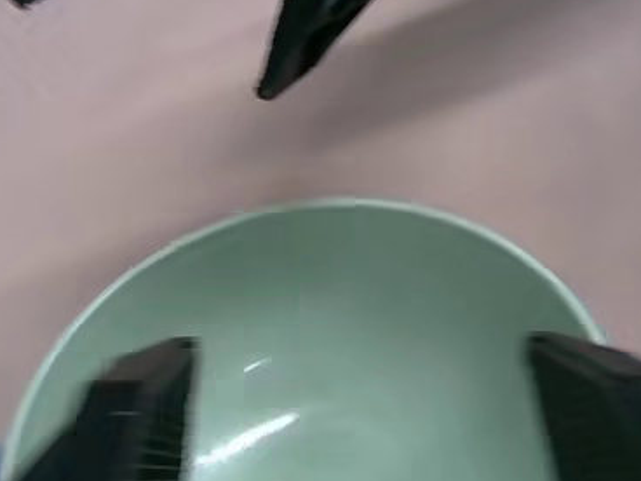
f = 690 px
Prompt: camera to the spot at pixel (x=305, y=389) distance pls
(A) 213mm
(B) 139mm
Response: (A) 213mm

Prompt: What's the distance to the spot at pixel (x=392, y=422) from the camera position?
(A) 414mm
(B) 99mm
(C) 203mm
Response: (C) 203mm

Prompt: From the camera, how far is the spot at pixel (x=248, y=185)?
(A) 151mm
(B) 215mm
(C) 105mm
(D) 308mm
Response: (D) 308mm

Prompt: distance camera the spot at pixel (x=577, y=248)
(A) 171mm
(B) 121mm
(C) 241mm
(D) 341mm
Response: (C) 241mm

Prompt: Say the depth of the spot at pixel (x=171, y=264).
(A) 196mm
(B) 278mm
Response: (A) 196mm

